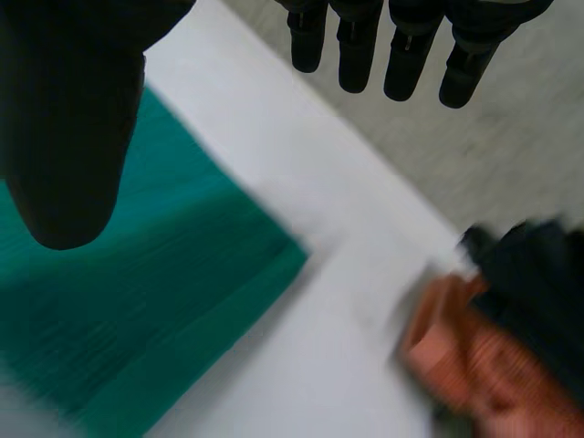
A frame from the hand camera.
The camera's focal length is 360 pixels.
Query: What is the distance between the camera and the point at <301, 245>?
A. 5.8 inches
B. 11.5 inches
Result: B.
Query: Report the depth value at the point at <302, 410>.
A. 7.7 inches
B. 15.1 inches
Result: A.
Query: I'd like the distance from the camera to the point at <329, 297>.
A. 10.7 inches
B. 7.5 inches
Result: A.
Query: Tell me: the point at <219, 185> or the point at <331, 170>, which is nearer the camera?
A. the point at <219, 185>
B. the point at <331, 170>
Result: A.
